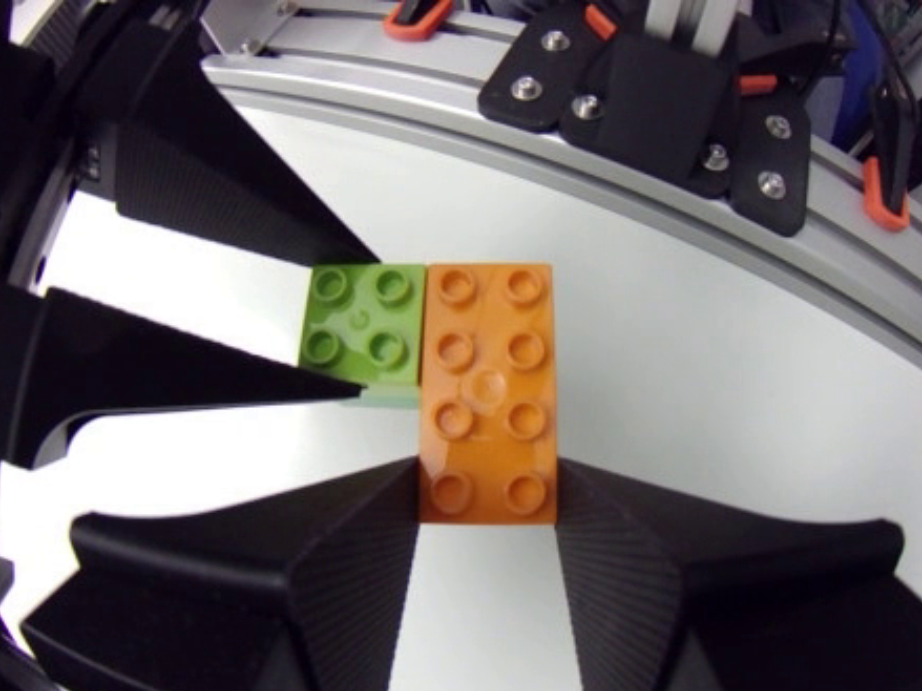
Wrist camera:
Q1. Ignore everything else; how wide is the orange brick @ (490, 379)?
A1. About 1.3 in across.

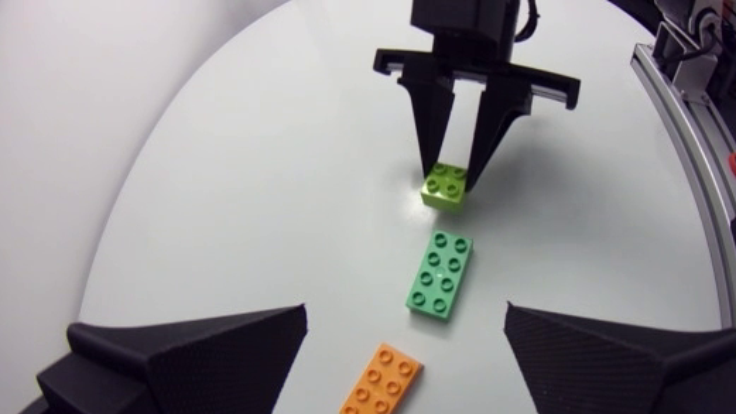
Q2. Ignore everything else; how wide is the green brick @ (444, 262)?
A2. About 1.2 in across.

